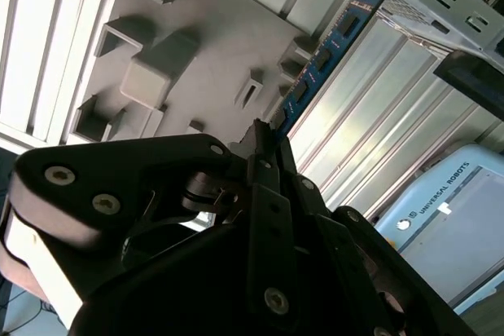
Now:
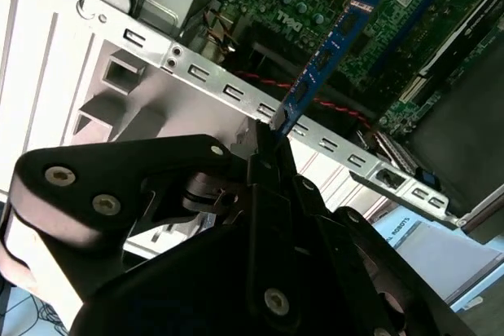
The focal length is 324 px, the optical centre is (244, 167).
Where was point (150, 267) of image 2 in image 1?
on the gripper
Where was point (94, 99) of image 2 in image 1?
[120, 19]
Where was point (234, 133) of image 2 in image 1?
[277, 62]
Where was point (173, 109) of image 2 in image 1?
[209, 33]
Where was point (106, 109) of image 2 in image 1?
[134, 29]
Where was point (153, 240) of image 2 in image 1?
hidden
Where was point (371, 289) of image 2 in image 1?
on the gripper
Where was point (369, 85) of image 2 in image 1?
out of view
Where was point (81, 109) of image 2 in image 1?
[107, 24]
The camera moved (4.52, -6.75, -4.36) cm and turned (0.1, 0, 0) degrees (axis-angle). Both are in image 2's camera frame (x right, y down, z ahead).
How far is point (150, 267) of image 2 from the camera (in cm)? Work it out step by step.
Match in image 1: it moves with the camera, so can't triangulate
Depth ≈ 6.9 cm
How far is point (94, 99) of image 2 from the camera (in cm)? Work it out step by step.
Match in image 1: (120, 19)
Lens distortion: small
Without the rotation = (120, 19) rotated by (-0.1, 0, 0) degrees = (120, 20)
Parallax in y = 20 - 99 = -79 px
Pixels from centre = 20 - 167 = -147 px
Depth = (focal length * move down - pixels from centre * move ahead) / parallax = (324 * (-6.75) - (-147) * (-4.36)) / (-79) = (-2187 - 640.92) / (-79) = -2827.92 / (-79) = 35.8 cm
